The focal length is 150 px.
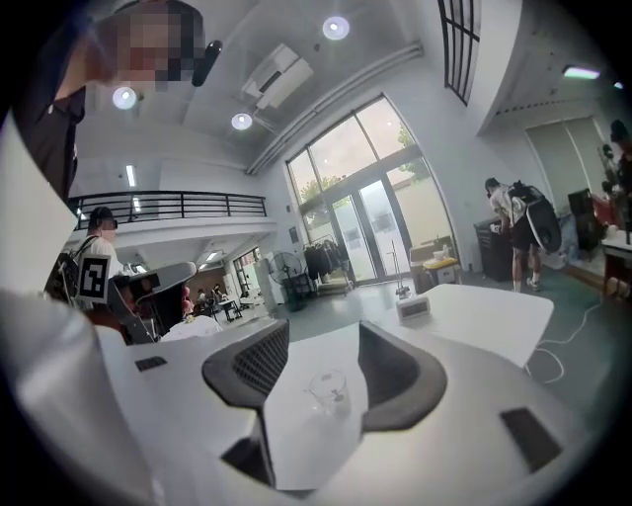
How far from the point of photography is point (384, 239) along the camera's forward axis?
125.85 inches

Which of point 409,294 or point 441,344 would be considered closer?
point 441,344

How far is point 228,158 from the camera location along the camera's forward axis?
4.12 m

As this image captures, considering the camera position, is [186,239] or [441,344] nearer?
[441,344]

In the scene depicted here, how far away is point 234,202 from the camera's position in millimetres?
4146

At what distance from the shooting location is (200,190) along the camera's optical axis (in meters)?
3.41

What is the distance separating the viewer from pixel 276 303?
4.75 metres

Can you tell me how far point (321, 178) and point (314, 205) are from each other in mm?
775

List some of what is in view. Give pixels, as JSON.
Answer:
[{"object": "cup", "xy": [328, 390]}]

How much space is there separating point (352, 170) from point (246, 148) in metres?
4.23

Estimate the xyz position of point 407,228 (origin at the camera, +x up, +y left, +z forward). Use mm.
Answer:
(432, -1842, 2867)

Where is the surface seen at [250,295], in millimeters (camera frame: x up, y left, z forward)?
(-2048, 3118, 6144)

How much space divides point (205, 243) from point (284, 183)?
3.09 metres

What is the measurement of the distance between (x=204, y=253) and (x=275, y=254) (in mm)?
2732

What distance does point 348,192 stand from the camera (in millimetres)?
3514

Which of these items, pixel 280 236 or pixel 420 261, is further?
pixel 280 236

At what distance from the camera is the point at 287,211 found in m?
4.39

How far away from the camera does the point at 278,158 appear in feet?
14.21
